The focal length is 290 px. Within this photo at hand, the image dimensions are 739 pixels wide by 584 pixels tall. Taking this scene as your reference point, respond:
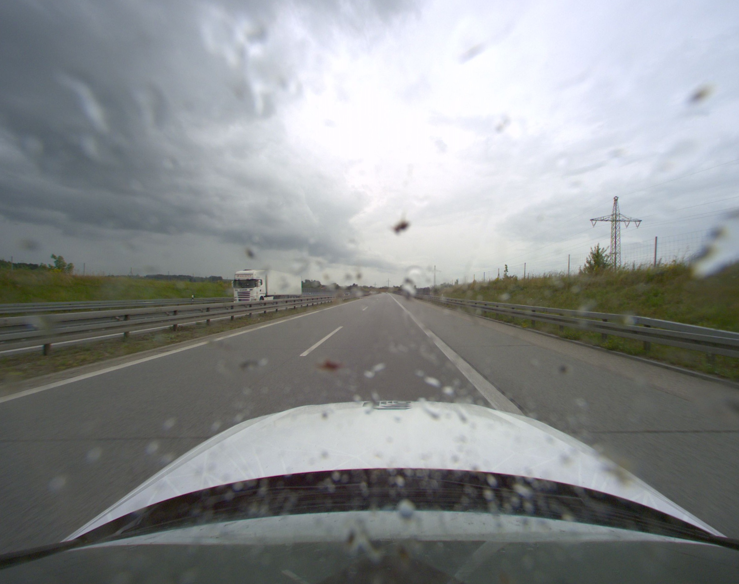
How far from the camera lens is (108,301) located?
24.5m

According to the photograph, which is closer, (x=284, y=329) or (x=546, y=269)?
(x=284, y=329)

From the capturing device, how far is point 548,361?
6.00 meters

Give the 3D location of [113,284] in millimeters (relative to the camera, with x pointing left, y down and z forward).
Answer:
(23934, -660, 28827)

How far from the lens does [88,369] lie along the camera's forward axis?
6.65 metres

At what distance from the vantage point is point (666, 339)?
5.78m

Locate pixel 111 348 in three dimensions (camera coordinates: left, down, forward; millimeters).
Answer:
(6773, 1470, 8110)

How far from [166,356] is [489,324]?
38.7 ft

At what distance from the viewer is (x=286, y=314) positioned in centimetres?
2029

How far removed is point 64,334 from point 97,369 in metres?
1.58

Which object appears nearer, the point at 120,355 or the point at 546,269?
the point at 120,355

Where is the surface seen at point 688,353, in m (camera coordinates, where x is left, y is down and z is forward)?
(-6.78, 1.28, 5.94)

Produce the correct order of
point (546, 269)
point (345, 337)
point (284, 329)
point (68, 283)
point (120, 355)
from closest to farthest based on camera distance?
1. point (120, 355)
2. point (345, 337)
3. point (284, 329)
4. point (546, 269)
5. point (68, 283)

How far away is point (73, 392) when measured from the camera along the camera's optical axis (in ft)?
16.0

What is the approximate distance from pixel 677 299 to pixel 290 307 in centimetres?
2342

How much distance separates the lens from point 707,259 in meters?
8.88

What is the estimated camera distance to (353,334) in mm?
10847

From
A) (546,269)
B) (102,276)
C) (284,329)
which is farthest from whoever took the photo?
(102,276)

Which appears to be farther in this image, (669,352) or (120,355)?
(120,355)

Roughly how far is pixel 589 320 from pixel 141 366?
1295cm

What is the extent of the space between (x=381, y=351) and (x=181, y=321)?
7883mm

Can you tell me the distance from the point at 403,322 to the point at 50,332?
1171 cm

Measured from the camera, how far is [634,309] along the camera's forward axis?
9.11 m
